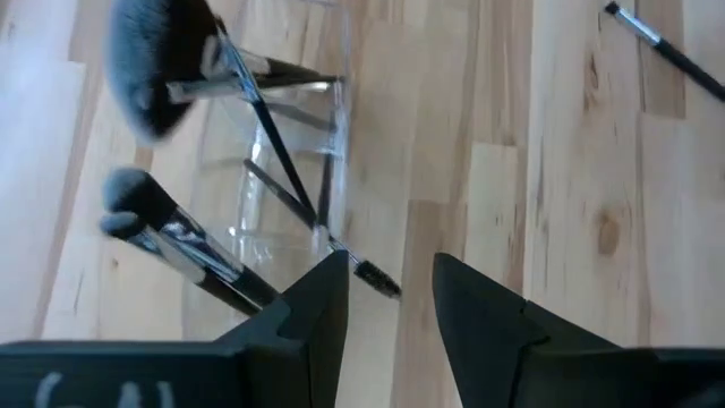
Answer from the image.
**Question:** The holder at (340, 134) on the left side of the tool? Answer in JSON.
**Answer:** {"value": true}

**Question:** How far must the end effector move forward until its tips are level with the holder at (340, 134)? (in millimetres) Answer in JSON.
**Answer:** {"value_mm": 169}

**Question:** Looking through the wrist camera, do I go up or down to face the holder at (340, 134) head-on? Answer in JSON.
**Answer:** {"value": "up"}

